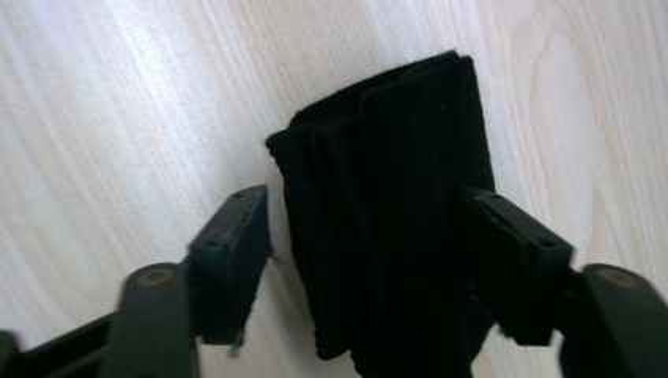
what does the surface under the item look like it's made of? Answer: It looks like light wood or a wood-grain laminate.
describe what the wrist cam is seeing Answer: A folded black fabric item lies on a light wood-grain surface between two dark gripper fingers.
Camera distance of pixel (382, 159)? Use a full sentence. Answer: Pixel (382, 159) has a depth from the camera of 8.5 cm.
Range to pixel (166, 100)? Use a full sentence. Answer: The range from the camera to pixel (166, 100) is 11.5 cm.
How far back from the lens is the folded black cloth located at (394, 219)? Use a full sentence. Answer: From the viewpoint of this photo, the folded black cloth located at (394, 219) is 8.7 cm away.
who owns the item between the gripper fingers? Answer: Can't tell who owns it from the photo.
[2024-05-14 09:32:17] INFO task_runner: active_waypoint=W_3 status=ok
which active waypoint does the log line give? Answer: W_3
